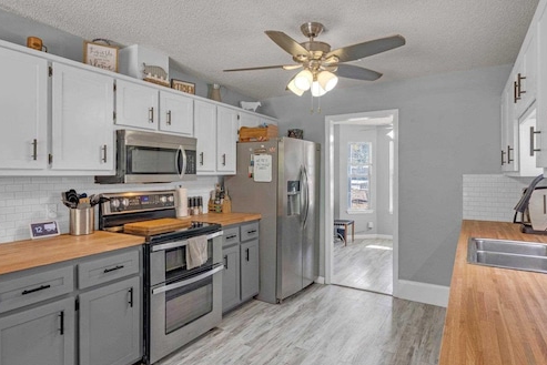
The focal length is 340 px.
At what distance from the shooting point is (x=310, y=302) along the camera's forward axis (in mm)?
3763

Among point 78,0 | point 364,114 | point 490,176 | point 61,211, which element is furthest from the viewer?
point 364,114

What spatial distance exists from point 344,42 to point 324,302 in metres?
2.63

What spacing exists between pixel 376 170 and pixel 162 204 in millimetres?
5133

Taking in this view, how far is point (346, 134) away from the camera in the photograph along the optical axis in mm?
7207

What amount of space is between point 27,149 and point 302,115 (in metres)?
3.16

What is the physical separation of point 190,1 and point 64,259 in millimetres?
1728

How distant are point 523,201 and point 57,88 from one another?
311 centimetres

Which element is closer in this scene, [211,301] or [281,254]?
[211,301]

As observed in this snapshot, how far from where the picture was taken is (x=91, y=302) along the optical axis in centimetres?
208

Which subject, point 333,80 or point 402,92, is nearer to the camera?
point 333,80

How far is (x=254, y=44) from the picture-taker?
2.86 metres

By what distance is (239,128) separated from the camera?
3.98 metres

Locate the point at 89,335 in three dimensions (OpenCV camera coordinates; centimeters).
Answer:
(-112, 93, 207)

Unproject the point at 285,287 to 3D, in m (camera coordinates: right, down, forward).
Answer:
(0.13, 1.14, 3.73)

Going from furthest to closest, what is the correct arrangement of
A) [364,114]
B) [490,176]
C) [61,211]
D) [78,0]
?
[364,114]
[490,176]
[61,211]
[78,0]

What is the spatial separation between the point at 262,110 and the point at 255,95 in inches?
9.8

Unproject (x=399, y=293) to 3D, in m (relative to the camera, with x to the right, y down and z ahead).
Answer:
(1.42, 1.25, 3.88)

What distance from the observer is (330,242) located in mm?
4403

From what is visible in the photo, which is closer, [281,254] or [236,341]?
[236,341]

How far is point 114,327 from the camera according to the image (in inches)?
87.4

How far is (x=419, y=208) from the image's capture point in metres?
3.83

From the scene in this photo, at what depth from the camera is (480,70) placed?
3489 millimetres
